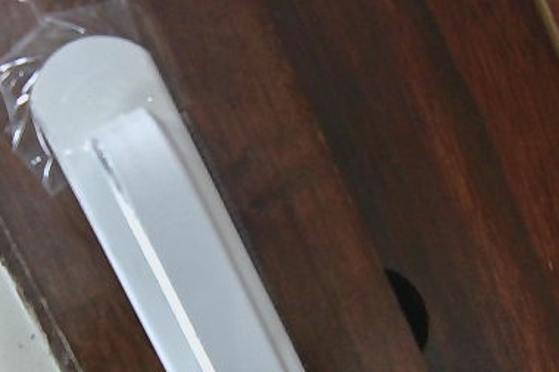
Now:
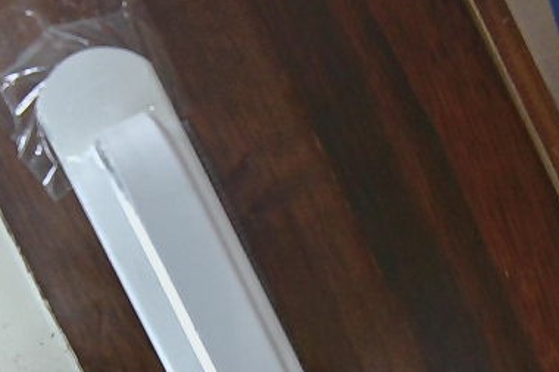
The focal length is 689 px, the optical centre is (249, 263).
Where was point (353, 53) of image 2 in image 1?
[382, 8]
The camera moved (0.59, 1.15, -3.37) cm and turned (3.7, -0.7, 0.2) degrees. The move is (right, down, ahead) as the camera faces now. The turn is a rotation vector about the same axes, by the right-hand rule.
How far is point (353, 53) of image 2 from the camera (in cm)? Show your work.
In image 1: (382, 8)
Lens distortion: small
Corrected for the turn = (382, 8) rotated by (-3.7, 0.7, -0.2) degrees = (387, 56)
Disparity in x = 387 − 353 = 34 px
Pixels from centre = 387 − 249 = 138 px
Depth = (focal length × move right − pixels from centre × move ahead) ÷ disparity = (689 × 0.59 − 138 × (-3.37)) ÷ 34 = (406.51 − (-465.06)) ÷ 34 = 871.57 ÷ 34 = 25.6 cm
